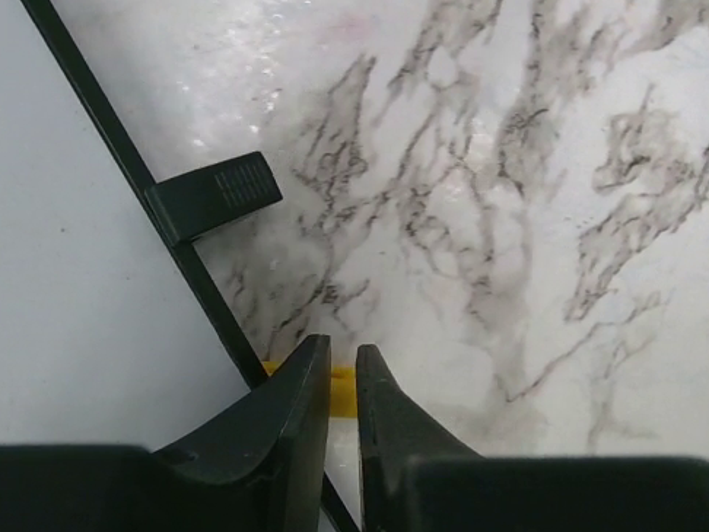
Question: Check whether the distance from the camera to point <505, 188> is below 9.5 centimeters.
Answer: No

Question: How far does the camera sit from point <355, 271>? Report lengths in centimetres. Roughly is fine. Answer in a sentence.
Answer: The depth is 17 centimeters.

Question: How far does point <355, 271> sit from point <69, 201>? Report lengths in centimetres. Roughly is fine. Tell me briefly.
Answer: Best guess: 8 centimeters.

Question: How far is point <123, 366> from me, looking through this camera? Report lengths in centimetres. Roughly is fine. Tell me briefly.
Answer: Estimated at 15 centimeters.

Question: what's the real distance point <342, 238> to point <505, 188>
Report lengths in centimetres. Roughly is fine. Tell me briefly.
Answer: 5 centimeters

